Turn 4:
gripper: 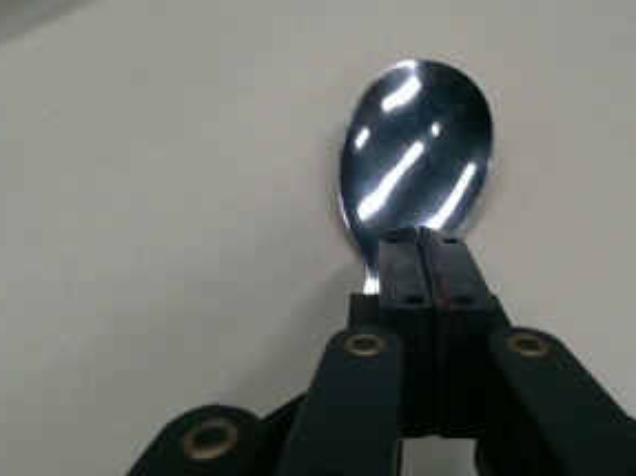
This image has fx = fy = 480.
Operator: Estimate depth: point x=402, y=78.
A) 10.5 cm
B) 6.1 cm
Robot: A
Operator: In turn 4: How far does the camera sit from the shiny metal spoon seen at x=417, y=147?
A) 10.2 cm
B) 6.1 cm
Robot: A
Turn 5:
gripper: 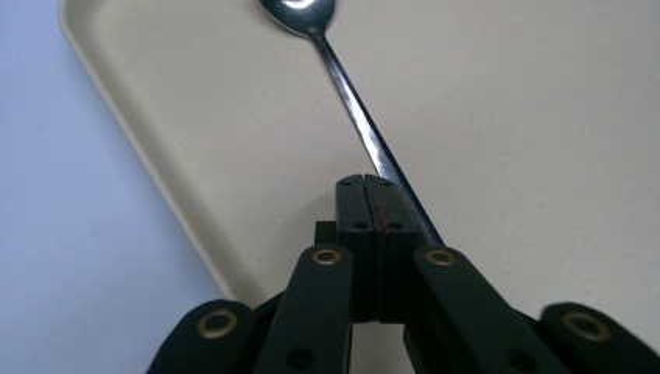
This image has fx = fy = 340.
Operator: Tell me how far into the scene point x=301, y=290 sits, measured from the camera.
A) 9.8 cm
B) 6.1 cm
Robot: B
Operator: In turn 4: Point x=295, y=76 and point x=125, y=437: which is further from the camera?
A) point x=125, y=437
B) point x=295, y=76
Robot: B
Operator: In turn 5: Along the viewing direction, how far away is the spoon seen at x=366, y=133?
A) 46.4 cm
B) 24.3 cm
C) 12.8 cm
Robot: C
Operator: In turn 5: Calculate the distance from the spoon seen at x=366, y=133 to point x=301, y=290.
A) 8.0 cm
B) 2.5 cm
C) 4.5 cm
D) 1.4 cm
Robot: A
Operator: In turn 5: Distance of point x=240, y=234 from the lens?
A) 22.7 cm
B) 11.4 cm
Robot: B
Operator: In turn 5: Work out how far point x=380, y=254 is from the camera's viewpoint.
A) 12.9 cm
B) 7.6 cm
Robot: B
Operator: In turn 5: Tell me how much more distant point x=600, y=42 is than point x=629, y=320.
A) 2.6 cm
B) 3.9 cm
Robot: B
